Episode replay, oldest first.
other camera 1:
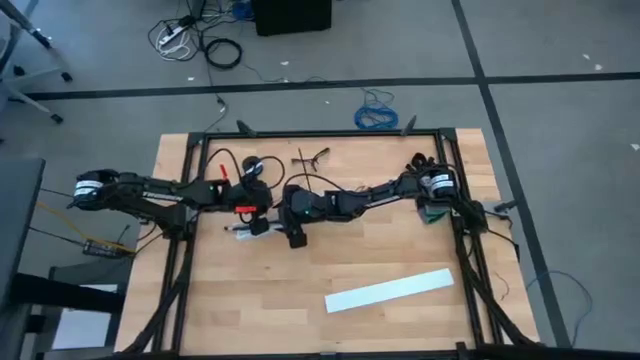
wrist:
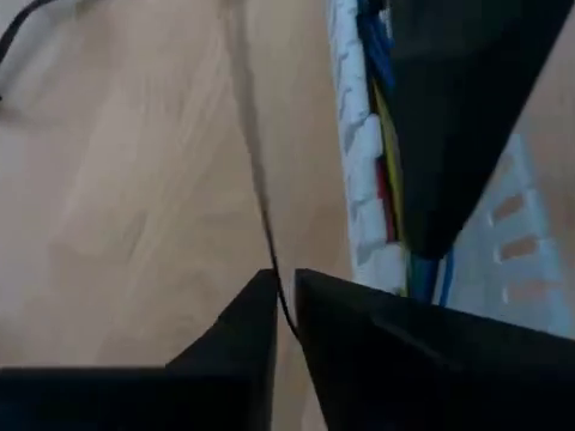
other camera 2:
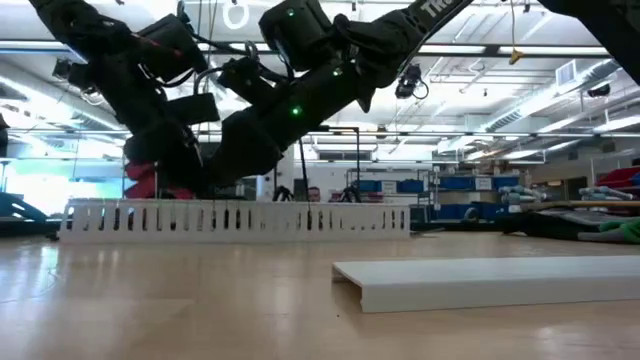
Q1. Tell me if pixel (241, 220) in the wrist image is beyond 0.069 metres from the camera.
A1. Yes.

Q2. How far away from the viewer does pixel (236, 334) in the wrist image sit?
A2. About 0.062 metres.

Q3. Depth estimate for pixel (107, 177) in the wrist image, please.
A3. About 0.178 metres.

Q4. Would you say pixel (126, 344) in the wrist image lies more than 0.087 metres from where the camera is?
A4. Yes.

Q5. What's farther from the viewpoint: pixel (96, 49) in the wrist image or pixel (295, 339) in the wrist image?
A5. Pixel (96, 49) in the wrist image.

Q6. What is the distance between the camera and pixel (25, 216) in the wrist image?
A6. About 0.174 metres.

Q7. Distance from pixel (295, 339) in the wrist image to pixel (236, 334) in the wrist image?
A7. About 0.091 metres.

